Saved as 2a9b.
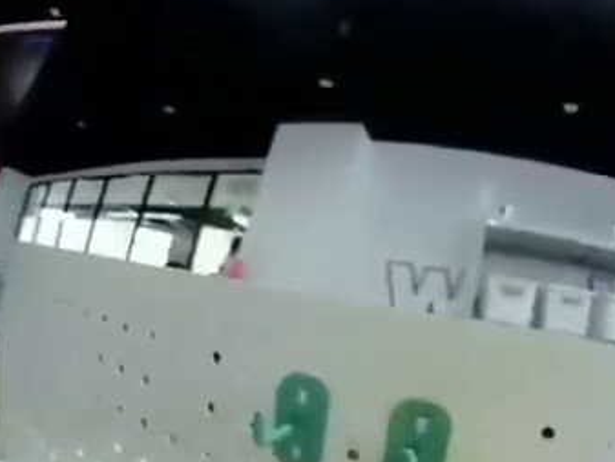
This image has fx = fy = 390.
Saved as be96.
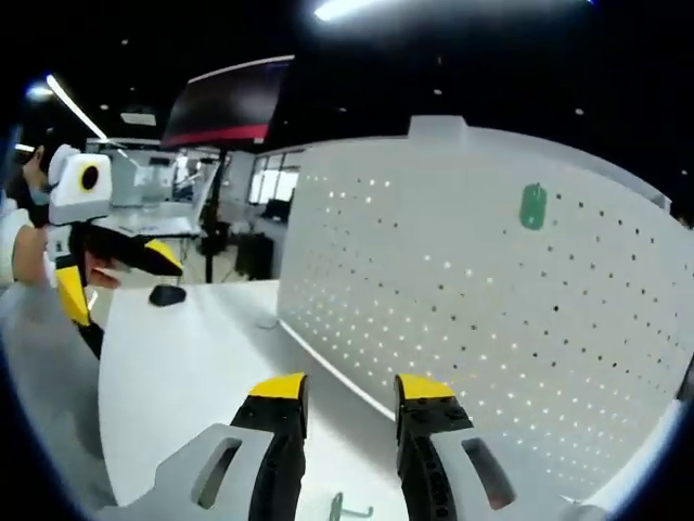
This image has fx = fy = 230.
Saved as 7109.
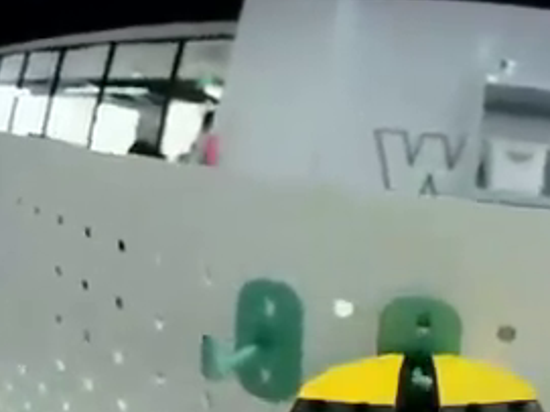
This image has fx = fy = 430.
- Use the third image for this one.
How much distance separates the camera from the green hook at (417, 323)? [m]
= 0.12
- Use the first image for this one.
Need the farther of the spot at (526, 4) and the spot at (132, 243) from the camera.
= spot at (132, 243)
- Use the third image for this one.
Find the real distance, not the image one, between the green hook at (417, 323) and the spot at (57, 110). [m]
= 5.40
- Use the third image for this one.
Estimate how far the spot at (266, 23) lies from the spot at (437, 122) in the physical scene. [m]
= 1.36
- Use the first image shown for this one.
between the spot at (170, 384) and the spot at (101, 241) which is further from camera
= spot at (101, 241)
